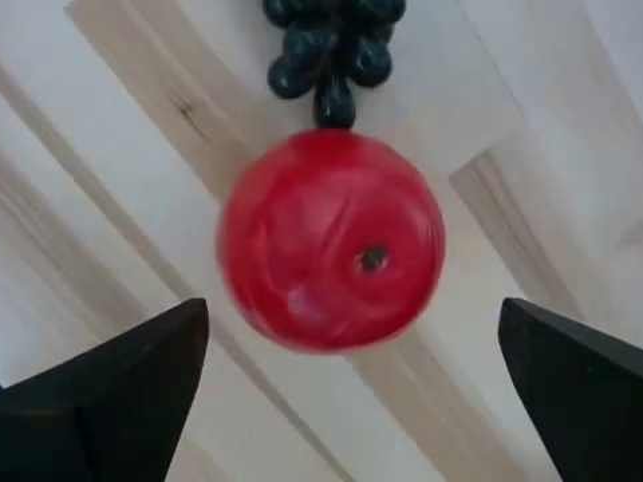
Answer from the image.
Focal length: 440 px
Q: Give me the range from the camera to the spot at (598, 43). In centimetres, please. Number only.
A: 18.8
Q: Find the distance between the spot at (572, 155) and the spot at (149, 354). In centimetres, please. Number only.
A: 19.7
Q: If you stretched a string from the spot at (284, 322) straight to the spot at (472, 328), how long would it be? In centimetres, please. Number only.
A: 12.1
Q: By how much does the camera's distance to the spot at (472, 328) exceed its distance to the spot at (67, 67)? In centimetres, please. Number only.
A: 3.7
